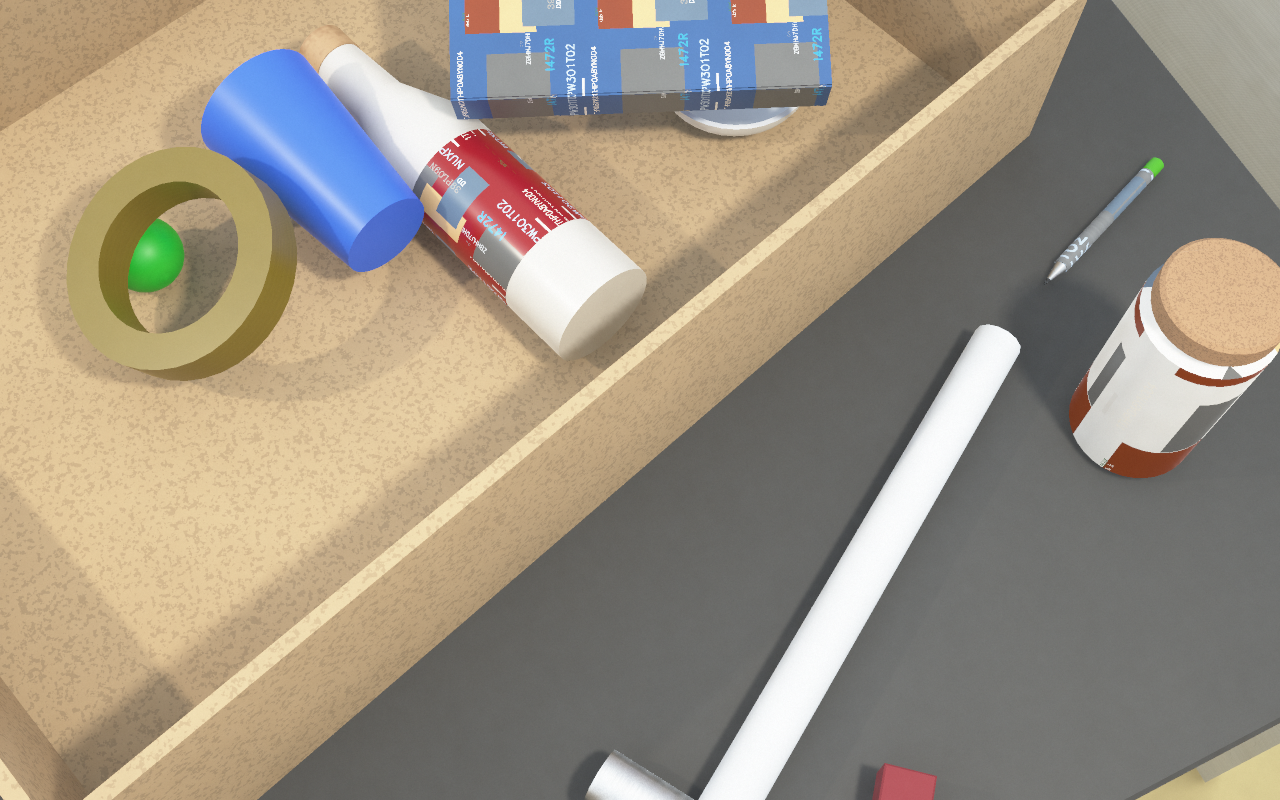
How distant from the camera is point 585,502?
68.2cm

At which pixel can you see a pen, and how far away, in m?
(1105, 218), 0.769 m

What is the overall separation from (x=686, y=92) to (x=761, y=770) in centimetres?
32.8

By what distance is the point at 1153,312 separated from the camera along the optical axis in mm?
612

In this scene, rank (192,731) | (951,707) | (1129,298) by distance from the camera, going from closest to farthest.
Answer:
(192,731) → (951,707) → (1129,298)

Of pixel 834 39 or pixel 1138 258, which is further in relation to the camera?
pixel 834 39

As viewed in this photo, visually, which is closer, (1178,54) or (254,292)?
(254,292)

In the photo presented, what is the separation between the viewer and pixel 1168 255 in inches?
30.26

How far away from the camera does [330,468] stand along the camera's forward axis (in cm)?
70.4

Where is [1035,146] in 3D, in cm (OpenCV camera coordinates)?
(22.3, -14.3, 79.9)

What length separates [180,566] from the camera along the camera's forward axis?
2.235 feet

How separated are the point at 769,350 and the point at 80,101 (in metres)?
0.416

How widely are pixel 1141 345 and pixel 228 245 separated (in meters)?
0.467

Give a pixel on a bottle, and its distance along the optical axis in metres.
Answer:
(488,204), 0.705 metres

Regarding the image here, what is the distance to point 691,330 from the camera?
62.0 cm

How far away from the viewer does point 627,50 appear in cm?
70.7

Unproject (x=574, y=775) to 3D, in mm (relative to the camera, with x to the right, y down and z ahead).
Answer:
(-30, 171, 643)

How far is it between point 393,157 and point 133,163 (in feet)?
0.415

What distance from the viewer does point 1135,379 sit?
2.095 ft
